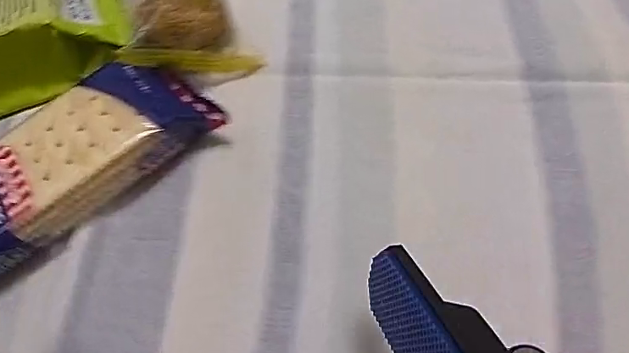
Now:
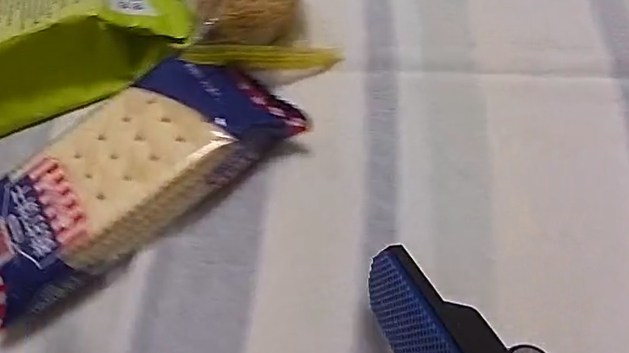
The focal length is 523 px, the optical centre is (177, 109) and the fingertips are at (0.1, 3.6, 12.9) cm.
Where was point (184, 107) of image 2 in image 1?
[120, 102]
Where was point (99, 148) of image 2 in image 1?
[47, 137]
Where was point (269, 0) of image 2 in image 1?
[198, 11]
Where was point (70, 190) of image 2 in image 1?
[21, 172]
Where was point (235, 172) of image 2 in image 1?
[163, 160]
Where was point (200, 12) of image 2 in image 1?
[136, 21]
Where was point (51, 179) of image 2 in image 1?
[4, 164]
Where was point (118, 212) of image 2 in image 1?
[60, 190]
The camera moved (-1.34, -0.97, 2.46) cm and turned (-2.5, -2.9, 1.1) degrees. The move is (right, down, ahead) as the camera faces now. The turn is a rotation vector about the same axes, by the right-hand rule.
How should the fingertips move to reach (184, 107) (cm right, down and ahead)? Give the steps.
Same point in image 1: (120, 102)
Lens distortion: small
With the camera's turn undone = (120, 102) rotated by (2.5, 2.9, -1.1) degrees = (146, 80)
Disparity in x = 146 - 184 = -38 px
Pixels from centre = 146 - 177 = -31 px
Depth = (focal length * move right - pixels from centre * move ahead) / disparity = (523 * (-1.34) - (-31) * 2.46) / (-38) = (-700.82 - (-76.26)) / (-38) = -624.56 / (-38) = 16.4 cm
Right of the camera = (x - centre x) * depth / focal length = (184 - 177) * 16.4 / 523 = 0.2 cm
Down from the camera = (y - centre y) * depth / focal length = (107 - 109) * 16.4 / 523 = -0.1 cm
From the fingertips = (right, down, depth) - fingertips = (0.2, -0.1, 16.4) - (0.1, 3.6, 12.9) = (0.1, -3.7, 3.5) cm
If I closed now, would that point be between the fingertips? no
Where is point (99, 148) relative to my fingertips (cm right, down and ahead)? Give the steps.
Same point in image 1: (47, 137)
Lens distortion: small
With the camera's turn undone = (47, 137) rotated by (2.5, 2.9, -1.1) degrees = (75, 116)
Disparity in y = 116 - 148 = -32 px
Pixels from centre = 116 - 109 = 7 px
Depth = (focal length * move down - pixels from centre * move ahead) / disparity = (523 * (-0.97) - 7 * 2.46) / (-32) = (-507.31 - 17.22) / (-32) = -524.53 / (-32) = 16.4 cm
Right of the camera = (x - centre x) * depth / focal length = (99 - 177) * 16.4 / 523 = -2.4 cm
Down from the camera = (y - centre y) * depth / focal length = (148 - 109) * 16.4 / 523 = 1.2 cm
From the fingertips = (right, down, depth) - fingertips = (-2.4, 1.2, 16.4) - (0.1, 3.6, 12.9) = (-2.5, -2.4, 3.5) cm
If I closed now, would that point be between the fingertips? no
